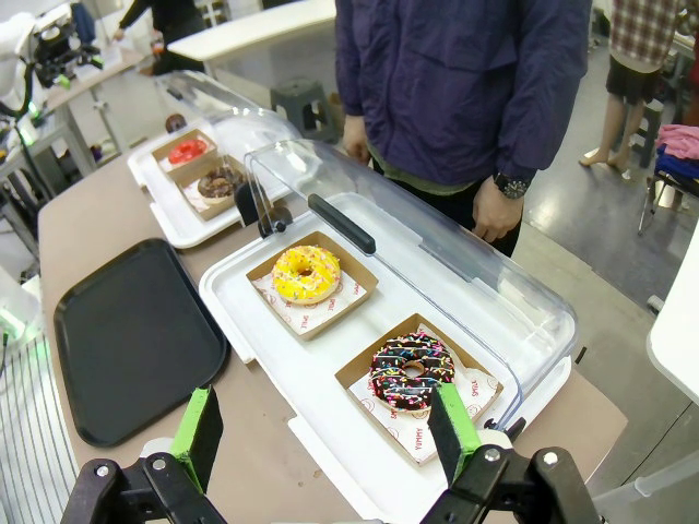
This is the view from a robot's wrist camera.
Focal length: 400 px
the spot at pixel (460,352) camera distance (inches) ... 17.2
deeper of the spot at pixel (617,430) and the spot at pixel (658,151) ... spot at pixel (658,151)
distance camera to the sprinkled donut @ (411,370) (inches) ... 16.8
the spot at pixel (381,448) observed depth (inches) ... 15.7
